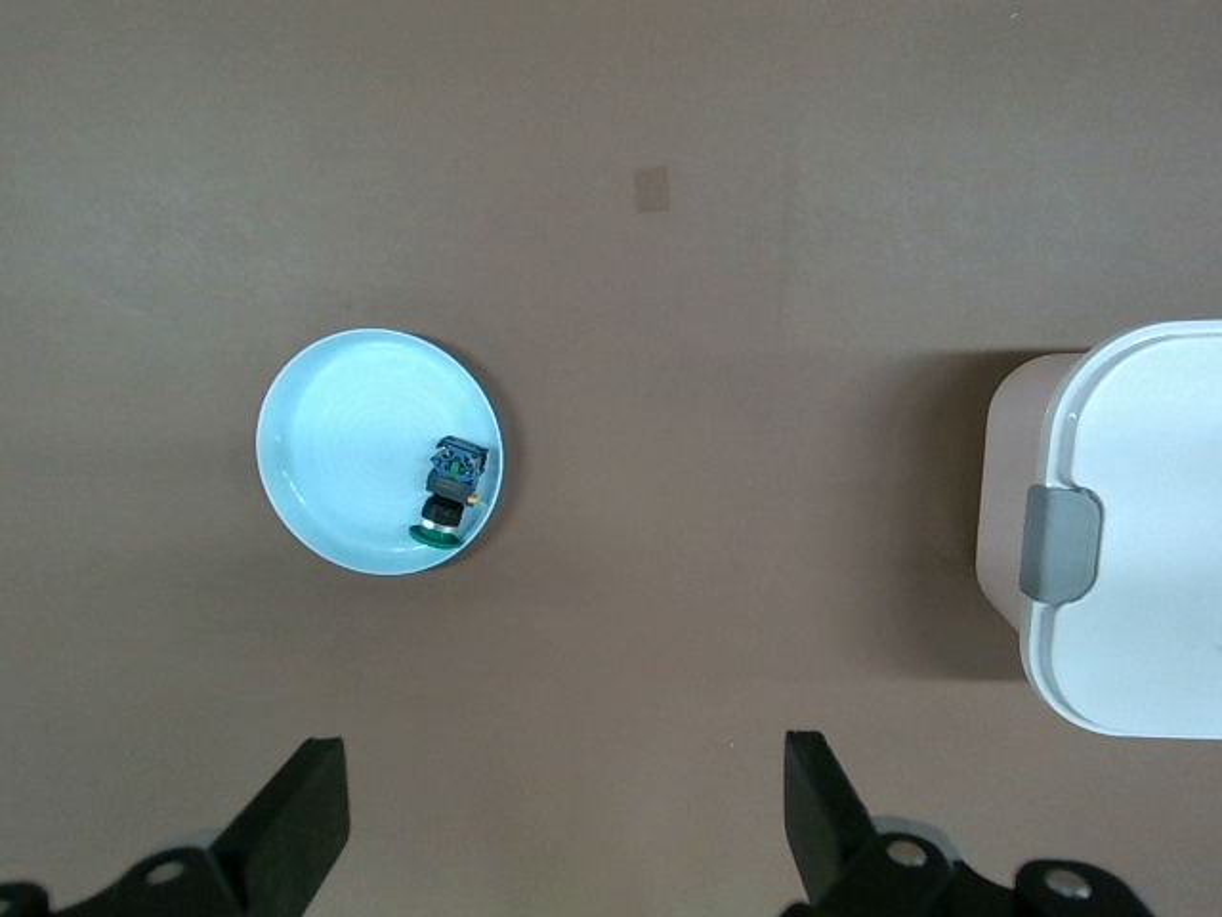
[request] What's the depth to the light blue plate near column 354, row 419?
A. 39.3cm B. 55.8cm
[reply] B
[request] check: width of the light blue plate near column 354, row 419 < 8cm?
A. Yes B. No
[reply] B
